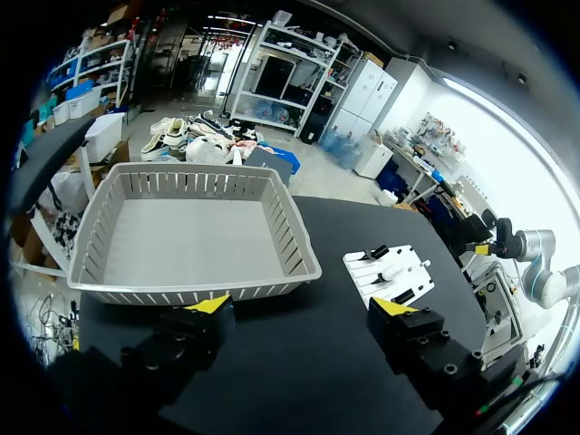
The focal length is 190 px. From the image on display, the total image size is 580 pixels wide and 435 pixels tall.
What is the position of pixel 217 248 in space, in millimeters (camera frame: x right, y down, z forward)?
(-142, 34, 293)

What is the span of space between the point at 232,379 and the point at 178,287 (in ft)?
0.44

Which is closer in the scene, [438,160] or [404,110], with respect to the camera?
[438,160]

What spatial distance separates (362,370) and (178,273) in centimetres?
32.4

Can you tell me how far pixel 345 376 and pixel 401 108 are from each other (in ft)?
13.46

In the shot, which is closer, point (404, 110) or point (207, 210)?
point (207, 210)

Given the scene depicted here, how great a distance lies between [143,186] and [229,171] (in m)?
0.18

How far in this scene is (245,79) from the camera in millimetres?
2043

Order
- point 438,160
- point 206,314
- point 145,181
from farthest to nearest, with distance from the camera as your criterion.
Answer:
point 438,160, point 145,181, point 206,314

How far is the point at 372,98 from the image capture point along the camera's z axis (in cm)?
269.3

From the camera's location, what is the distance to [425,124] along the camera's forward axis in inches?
108.56

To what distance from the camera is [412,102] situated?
2.76 metres

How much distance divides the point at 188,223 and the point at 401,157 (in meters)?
3.74

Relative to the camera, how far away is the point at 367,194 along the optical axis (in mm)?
2586

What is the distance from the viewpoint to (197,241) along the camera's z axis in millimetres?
285

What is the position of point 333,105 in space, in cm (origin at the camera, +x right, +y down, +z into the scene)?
(52.9, -211.2, 278.2)

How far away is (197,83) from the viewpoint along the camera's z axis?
2.58m

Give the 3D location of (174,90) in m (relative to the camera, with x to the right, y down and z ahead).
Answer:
(-2.653, -2.846, 2.474)

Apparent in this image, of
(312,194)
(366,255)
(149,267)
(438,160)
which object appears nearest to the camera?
(149,267)

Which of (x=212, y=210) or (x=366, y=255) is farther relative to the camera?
(x=366, y=255)

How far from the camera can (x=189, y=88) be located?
8.485 feet

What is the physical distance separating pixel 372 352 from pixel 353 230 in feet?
0.98

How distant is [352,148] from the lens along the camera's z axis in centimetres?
269.7
